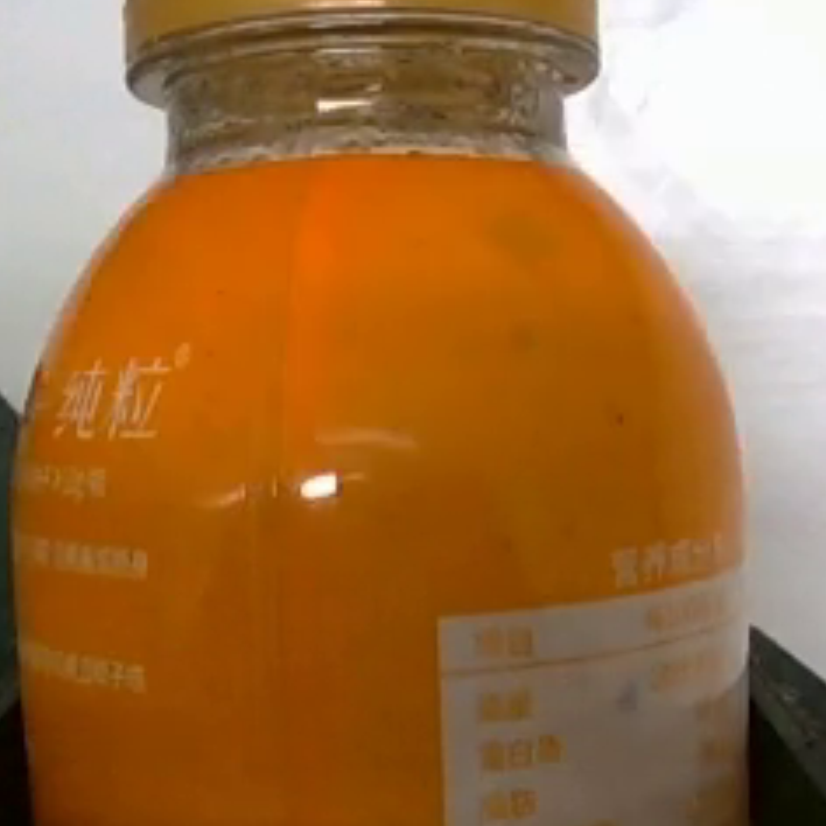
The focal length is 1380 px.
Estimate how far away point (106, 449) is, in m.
0.096
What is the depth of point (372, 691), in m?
0.088
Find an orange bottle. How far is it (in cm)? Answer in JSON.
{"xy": [344, 519], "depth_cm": 8.8}
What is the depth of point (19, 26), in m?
0.321
